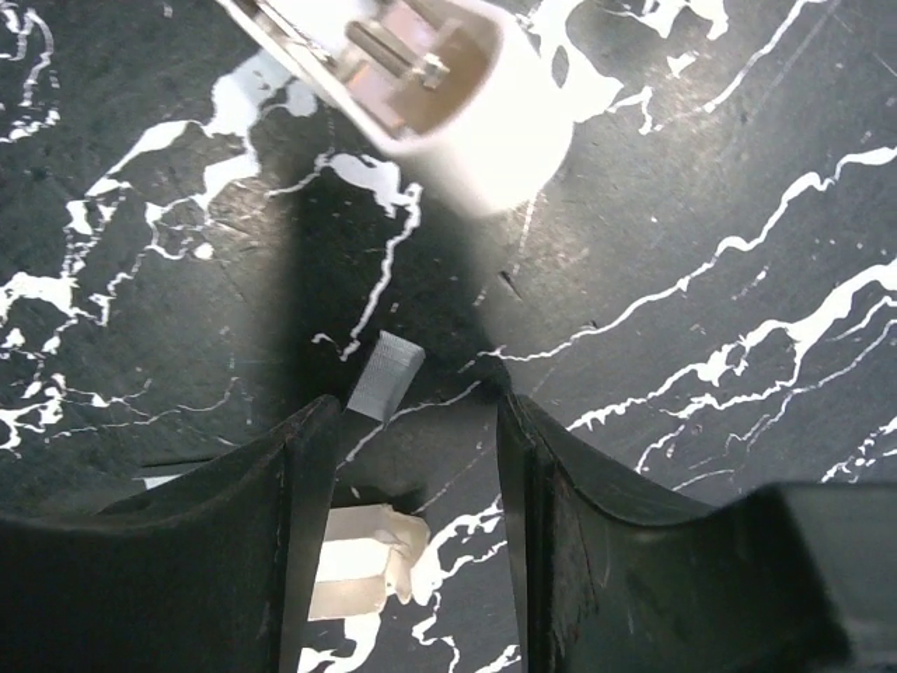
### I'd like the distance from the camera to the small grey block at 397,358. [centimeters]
14.9 centimeters

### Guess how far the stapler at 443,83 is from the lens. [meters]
0.066 meters

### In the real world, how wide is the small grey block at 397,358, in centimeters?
1.3 centimeters

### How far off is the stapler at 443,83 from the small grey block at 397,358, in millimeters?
91 millimeters

